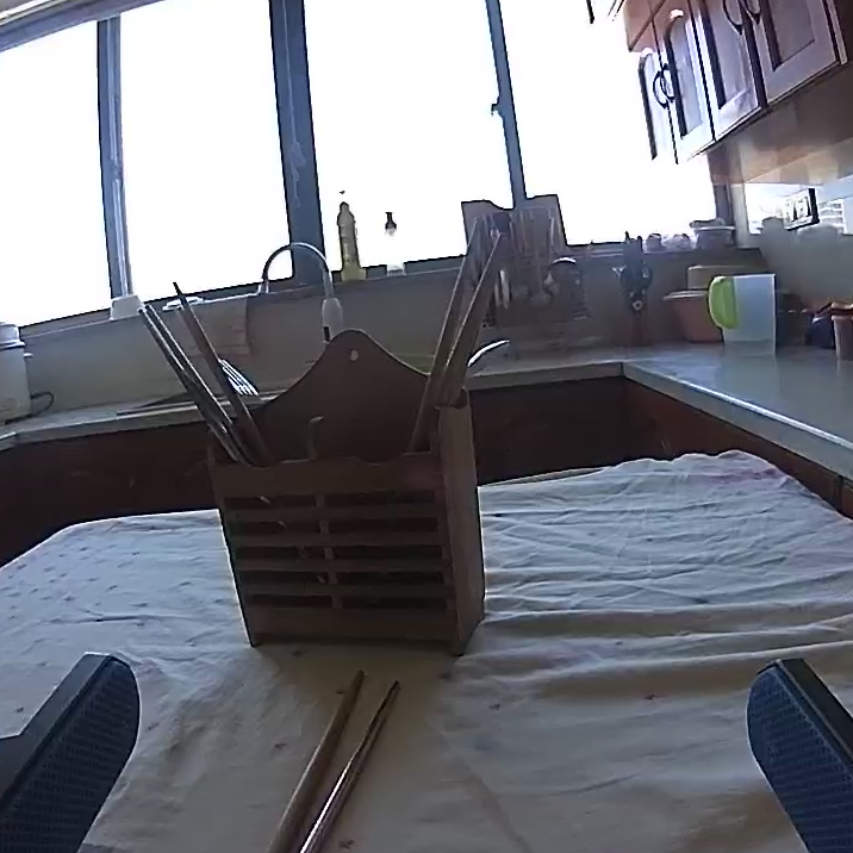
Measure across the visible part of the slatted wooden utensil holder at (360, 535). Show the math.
Physical size ≈ 19.0 cm
Opposite edges: (332, 340), (356, 641)
Size in pixels = √((356 − 332)² + (641 − 340)²) = 302 px
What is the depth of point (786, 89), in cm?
103.8
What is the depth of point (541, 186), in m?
2.151
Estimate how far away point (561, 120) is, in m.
2.123
